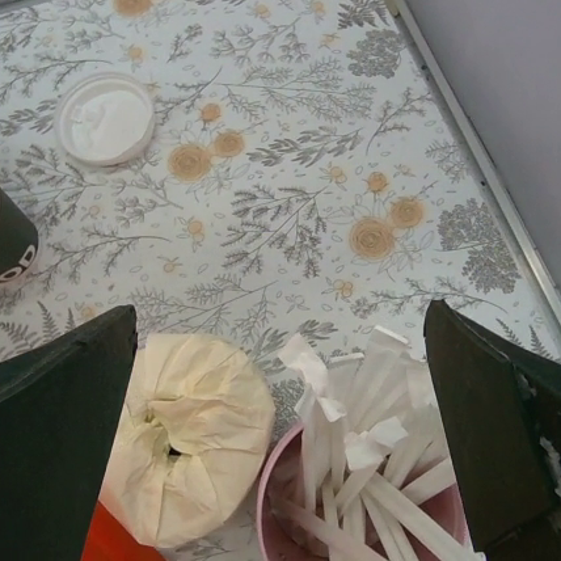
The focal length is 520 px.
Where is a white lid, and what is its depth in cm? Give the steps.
Location: (105, 118)
Edges: (55, 119), (154, 119)
Span in the image = 154 − 55 = 99 px
Real span ≈ 9.1 cm
Depth = focal length × real span ÷ span in the image = 520 × 9.1 ÷ 99 = 47.8 cm
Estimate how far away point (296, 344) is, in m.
0.230
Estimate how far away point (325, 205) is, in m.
0.467
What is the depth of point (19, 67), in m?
0.514
